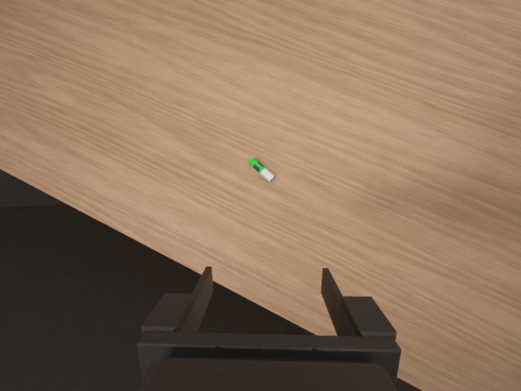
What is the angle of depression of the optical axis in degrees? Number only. 83
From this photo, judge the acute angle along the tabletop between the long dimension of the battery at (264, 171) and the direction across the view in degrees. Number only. 42
